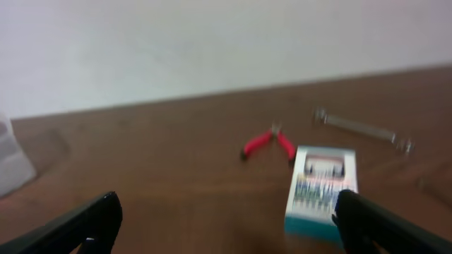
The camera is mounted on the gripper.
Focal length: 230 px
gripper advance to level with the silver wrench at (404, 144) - 22.8 cm.
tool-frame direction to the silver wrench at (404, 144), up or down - Down.
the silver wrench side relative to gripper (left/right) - Right.
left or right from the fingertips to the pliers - Right.
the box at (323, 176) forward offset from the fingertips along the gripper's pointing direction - 16.6 cm.
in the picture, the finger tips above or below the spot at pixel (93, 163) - Below.
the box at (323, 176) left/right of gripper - Right.
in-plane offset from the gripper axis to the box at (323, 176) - 12.5 cm right / 10.6 cm down.
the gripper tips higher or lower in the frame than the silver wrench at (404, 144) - Lower.
